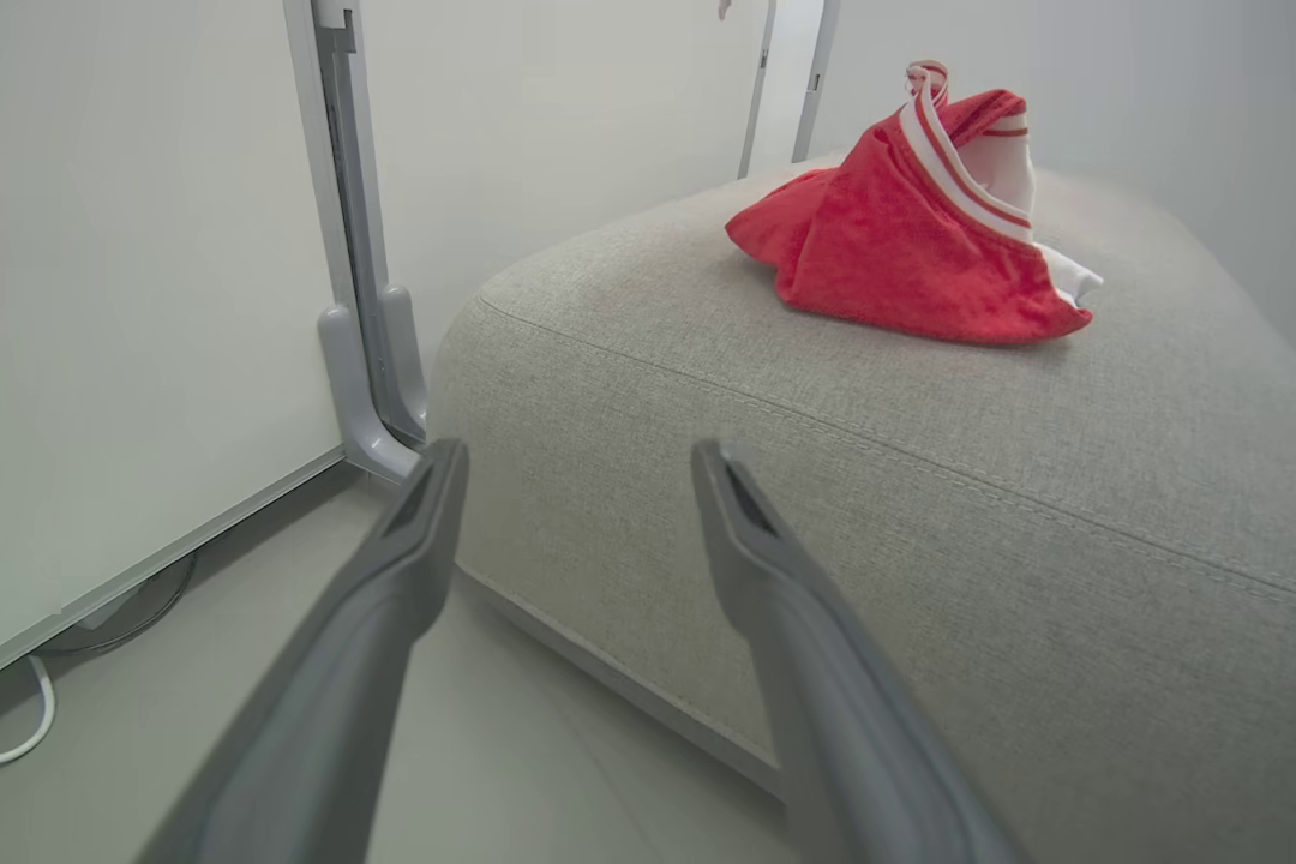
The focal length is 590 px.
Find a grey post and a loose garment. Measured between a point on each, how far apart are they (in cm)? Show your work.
Grey post: at (365, 325), depth: about 64.9 cm
Loose garment: at (898, 253), depth: about 29.1 cm
Gap in the image plane: about 40.9 cm
Depth gap = 64.9 - 29.1 = 35.8 cm
Straight-line distance = sqrt(gap in the image plane^2 + depth gap^2) = sqrt(40.9^2 + 35.8^2) = 54.4 cm
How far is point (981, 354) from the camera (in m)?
0.291
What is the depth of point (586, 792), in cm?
44.1
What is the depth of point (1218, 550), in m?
0.215
